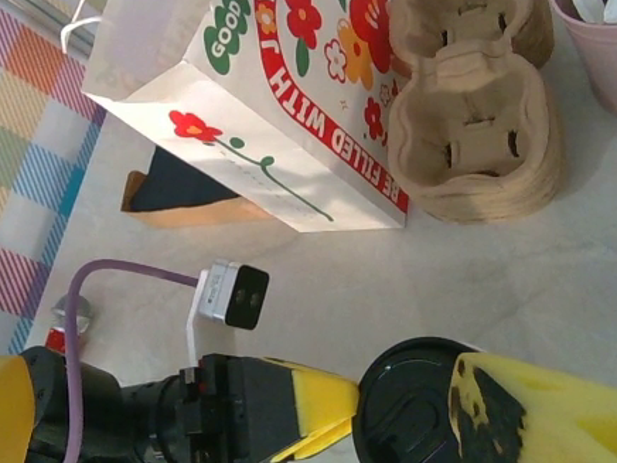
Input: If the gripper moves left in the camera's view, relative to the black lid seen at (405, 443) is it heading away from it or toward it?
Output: Away from it
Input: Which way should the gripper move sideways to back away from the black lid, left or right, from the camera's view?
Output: Left
